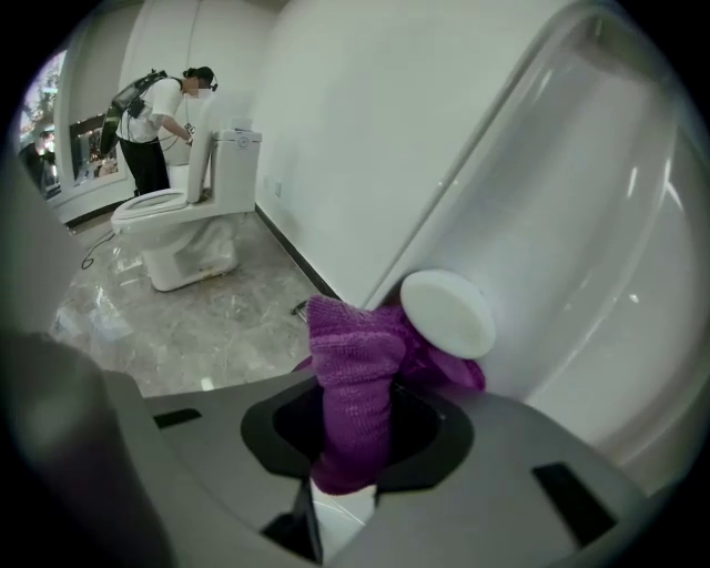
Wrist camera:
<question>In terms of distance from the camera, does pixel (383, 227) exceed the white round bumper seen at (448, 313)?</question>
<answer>yes</answer>
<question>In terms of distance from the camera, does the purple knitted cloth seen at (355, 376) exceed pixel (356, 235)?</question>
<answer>no</answer>
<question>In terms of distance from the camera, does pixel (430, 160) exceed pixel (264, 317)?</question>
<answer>no</answer>
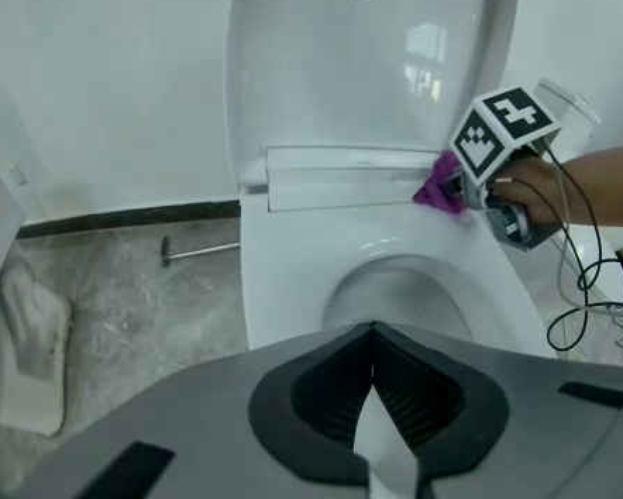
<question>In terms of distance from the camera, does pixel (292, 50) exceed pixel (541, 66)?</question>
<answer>no</answer>
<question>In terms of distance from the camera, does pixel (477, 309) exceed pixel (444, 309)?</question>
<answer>no</answer>
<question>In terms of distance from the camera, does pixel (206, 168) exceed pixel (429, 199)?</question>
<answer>yes</answer>
